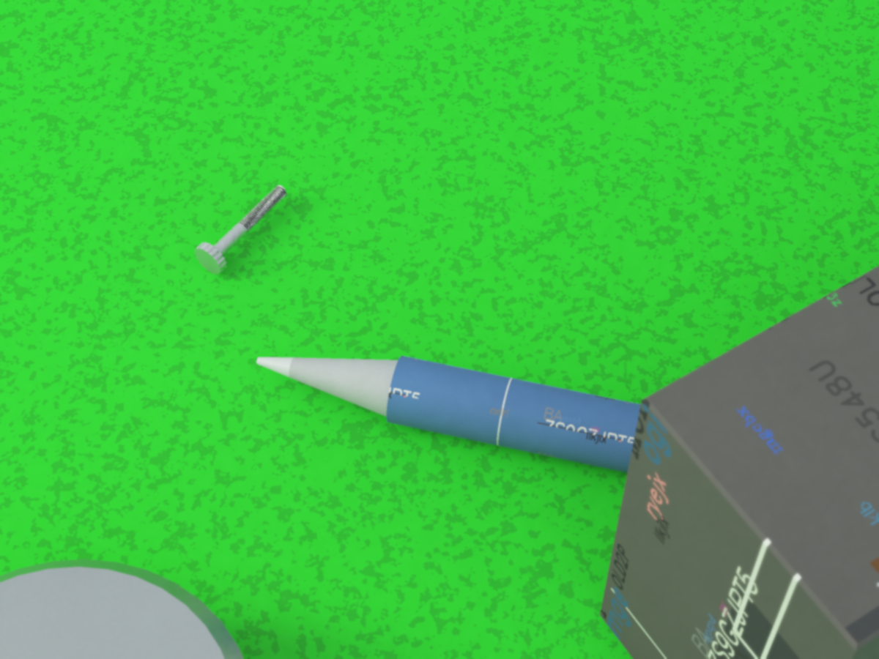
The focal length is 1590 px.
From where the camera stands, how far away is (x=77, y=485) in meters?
0.41

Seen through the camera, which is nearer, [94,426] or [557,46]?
[94,426]

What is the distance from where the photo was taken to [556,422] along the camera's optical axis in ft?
1.31

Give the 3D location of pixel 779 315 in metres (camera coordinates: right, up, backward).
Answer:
(0.094, 0.004, -0.440)

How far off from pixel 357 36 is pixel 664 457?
235mm

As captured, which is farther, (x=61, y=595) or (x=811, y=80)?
(x=811, y=80)

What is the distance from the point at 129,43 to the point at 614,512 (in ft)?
0.72

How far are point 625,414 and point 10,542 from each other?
0.16 meters

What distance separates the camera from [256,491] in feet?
1.34

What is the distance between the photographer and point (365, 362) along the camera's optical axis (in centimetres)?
41.3

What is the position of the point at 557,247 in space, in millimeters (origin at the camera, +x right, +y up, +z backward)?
(34, 23, -454)

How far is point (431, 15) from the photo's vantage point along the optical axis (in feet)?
1.67

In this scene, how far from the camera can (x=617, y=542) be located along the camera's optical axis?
354 millimetres

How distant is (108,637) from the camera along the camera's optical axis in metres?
0.35

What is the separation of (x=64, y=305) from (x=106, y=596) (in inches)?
4.53

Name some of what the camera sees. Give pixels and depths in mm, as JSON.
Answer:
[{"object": "bolt", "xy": [217, 251], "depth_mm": 441}]

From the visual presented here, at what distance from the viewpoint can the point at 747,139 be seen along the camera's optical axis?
18.82 inches

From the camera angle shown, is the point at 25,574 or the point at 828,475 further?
the point at 25,574
